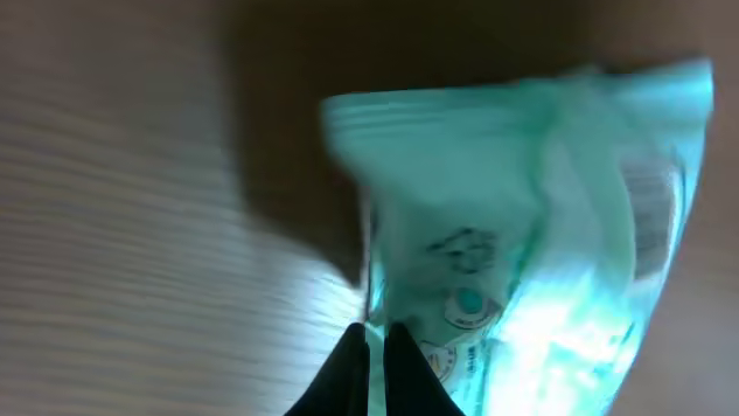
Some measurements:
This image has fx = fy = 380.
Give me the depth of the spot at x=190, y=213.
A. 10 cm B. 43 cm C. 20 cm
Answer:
A.
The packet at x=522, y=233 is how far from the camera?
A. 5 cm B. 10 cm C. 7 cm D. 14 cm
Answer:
B.
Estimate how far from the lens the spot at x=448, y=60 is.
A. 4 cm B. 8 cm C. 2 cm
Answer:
B.
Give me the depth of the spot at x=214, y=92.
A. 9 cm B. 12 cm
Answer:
A.
